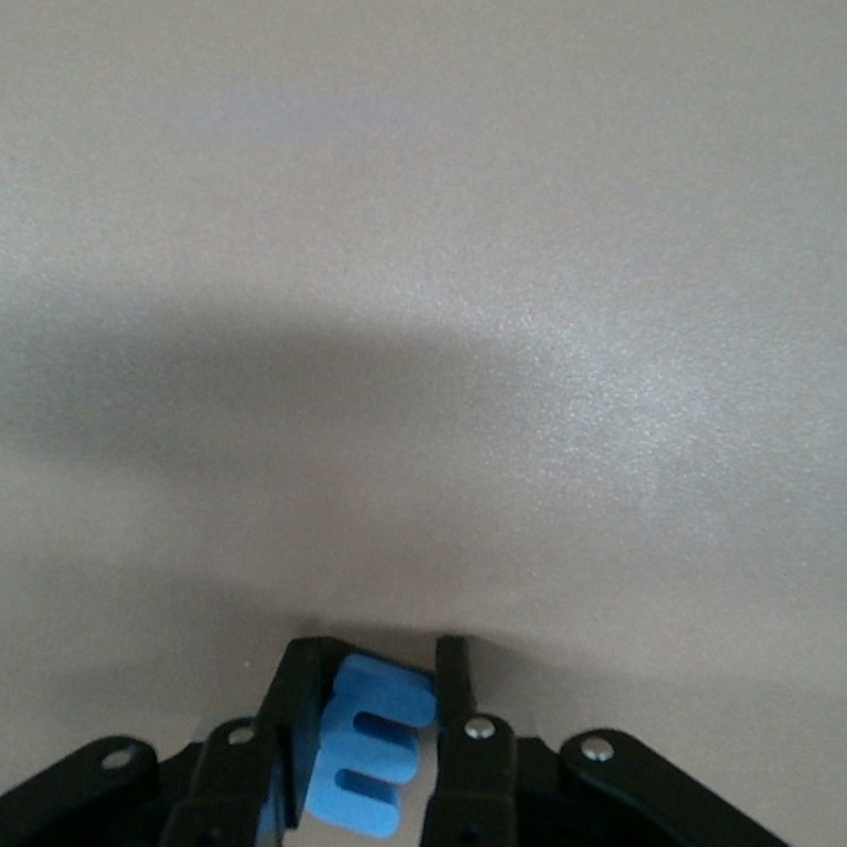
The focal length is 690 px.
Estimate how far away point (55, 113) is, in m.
0.149
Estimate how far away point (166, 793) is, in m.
0.109
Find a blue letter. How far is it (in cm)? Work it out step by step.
Location: (369, 750)
Edge pixels: (320, 729), (418, 763)
Size in pixels = √((418 - 320)² + (763 - 729)²) = 104 px
Actual size ≈ 2.2 cm
Distance = focal length × actual size / size in pixels = 690 × 2.2 / 104 = 14.6 cm
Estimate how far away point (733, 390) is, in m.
0.154
